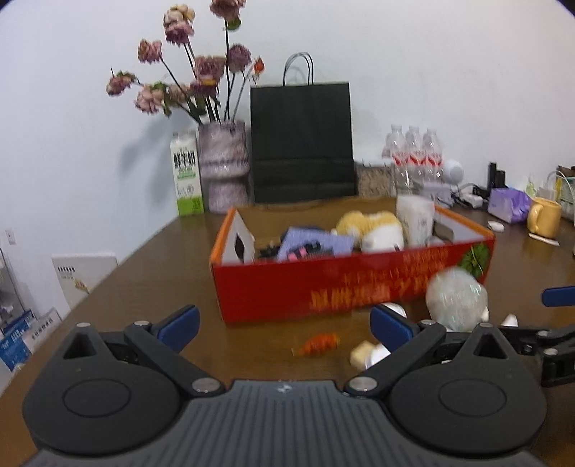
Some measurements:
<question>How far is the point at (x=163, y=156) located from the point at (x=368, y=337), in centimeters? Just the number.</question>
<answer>79.6</answer>
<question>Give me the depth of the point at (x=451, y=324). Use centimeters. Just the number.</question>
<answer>19.9</answer>
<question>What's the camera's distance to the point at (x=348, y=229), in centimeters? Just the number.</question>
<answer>40.6</answer>
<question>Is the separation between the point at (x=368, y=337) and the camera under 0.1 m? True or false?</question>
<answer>false</answer>
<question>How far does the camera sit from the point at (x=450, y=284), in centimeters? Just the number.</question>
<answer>21.4</answer>
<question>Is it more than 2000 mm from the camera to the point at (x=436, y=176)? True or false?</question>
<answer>false</answer>
